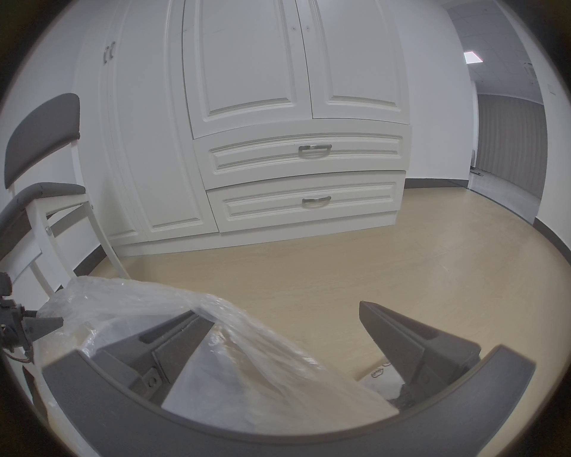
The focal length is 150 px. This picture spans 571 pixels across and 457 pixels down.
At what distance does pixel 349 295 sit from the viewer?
0.38 metres

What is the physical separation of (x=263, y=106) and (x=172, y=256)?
743 mm

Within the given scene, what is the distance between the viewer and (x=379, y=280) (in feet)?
1.32

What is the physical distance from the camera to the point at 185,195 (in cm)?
52.0

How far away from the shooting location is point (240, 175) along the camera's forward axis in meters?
0.50

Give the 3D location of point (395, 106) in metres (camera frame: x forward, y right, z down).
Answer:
(0.396, 0.400, -0.448)

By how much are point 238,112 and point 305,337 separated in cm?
64.2

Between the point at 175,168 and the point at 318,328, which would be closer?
the point at 318,328

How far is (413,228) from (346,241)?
14.37 inches

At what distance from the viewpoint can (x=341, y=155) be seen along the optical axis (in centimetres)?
47.8

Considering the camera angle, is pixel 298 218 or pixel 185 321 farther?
pixel 298 218

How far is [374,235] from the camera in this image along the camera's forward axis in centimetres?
61.2

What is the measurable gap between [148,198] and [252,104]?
0.55 meters

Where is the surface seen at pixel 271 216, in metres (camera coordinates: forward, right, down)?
(0.591, -0.053, -0.047)

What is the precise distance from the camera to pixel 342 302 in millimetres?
366

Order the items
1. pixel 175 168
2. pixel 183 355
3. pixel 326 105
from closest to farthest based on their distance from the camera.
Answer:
pixel 183 355, pixel 326 105, pixel 175 168

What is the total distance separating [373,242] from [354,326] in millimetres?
373

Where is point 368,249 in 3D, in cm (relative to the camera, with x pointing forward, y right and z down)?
(53.6, 31.1, 7.8)

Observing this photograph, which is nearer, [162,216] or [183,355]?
[183,355]

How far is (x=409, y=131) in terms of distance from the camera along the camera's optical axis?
429 mm

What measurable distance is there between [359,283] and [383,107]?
1.983 ft

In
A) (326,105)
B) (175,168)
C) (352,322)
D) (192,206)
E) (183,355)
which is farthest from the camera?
(192,206)

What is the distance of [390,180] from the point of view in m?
0.54
